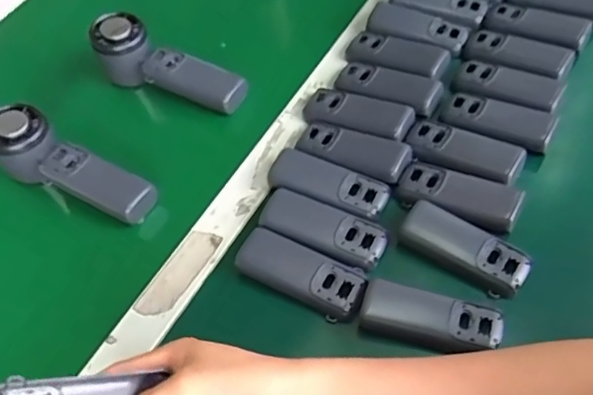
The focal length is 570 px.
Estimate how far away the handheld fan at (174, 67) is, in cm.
57.6
